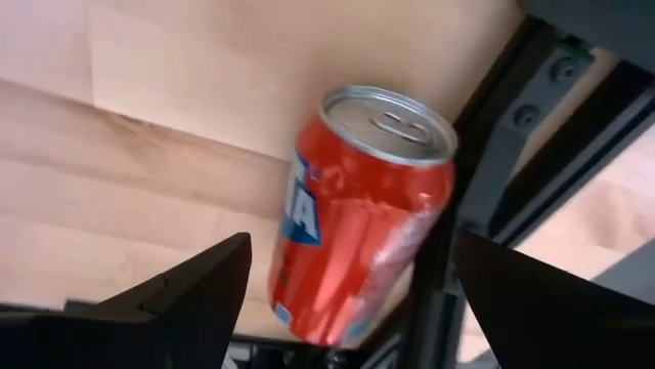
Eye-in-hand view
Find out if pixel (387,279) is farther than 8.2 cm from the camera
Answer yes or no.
yes

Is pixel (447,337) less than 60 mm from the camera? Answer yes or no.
no

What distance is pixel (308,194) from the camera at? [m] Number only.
0.124

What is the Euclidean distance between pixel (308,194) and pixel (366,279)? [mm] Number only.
43

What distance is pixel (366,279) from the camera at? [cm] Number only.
13.5

